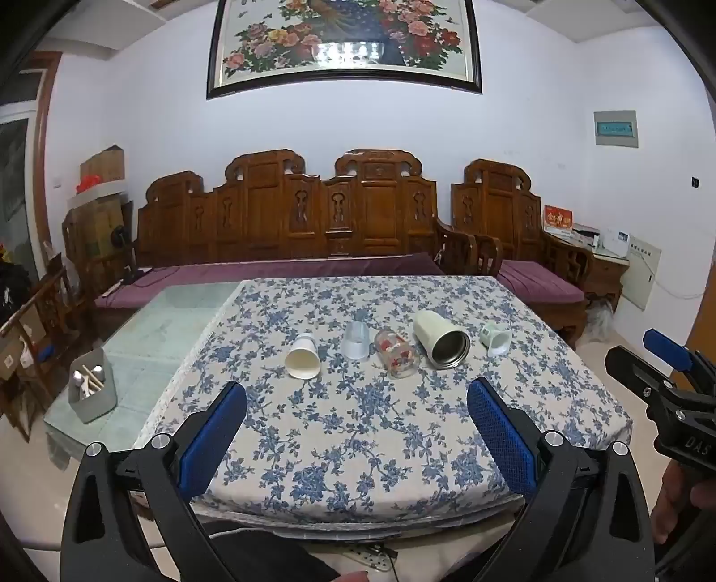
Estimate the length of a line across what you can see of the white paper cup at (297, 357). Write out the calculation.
Actual size ~ 6.7 cm
Edge pixels: (284, 360), (318, 353)
Size in pixels = sqrt((318 - 284)**2 + (360 - 353)**2) = 35 px
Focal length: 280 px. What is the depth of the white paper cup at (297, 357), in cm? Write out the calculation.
Depth = focal length * actual size / size in pixels = 280 * 6.7 / 35 = 53.6 cm
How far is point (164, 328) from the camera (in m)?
0.681
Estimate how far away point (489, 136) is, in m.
1.410
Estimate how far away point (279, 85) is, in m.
1.265
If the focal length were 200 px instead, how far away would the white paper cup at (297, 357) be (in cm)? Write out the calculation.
Depth = focal length * actual size / size in pixels = 200 * 6.7 / 35 = 38.3 cm
